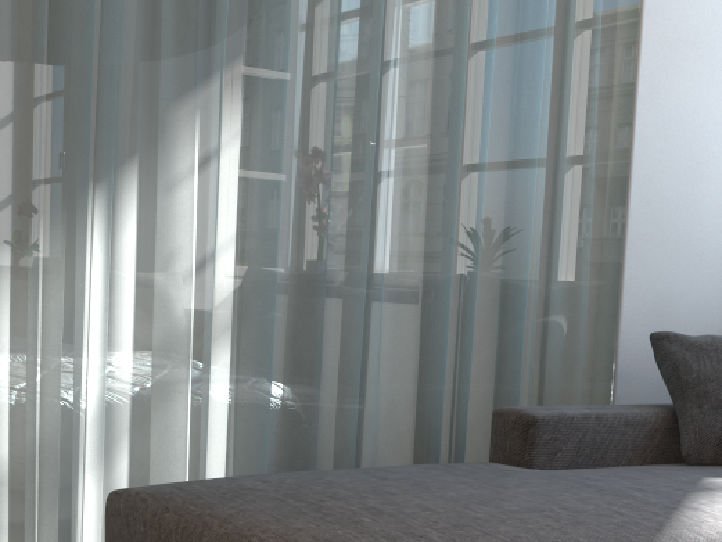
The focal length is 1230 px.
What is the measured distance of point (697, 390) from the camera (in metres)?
2.95

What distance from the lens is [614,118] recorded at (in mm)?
3369

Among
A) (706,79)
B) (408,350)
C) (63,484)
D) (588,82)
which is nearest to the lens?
(63,484)

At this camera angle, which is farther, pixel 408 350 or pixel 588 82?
pixel 588 82

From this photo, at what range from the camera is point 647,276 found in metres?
3.46

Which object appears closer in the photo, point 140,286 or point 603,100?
point 140,286

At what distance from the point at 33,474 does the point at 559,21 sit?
1.75 metres

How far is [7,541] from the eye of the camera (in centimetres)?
249

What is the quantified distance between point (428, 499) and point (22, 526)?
0.88m

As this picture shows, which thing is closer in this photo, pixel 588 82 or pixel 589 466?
pixel 589 466

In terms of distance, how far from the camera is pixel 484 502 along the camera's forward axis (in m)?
2.19

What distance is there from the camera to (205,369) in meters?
2.72

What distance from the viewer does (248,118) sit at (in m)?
2.77

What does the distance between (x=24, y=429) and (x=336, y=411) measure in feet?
2.42

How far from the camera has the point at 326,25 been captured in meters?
2.88

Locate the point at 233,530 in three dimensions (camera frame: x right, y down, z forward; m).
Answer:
(-0.21, 0.43, 2.01)

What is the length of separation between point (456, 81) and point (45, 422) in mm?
1292

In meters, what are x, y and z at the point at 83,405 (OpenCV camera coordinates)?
(-0.58, 0.28, 2.57)

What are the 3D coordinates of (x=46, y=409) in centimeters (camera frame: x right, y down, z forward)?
(-64, 28, 253)

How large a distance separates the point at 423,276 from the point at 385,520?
1.10m

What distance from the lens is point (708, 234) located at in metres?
3.59

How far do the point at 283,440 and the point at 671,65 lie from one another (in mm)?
1563

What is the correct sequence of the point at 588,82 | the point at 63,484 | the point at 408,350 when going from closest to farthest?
the point at 63,484 < the point at 408,350 < the point at 588,82
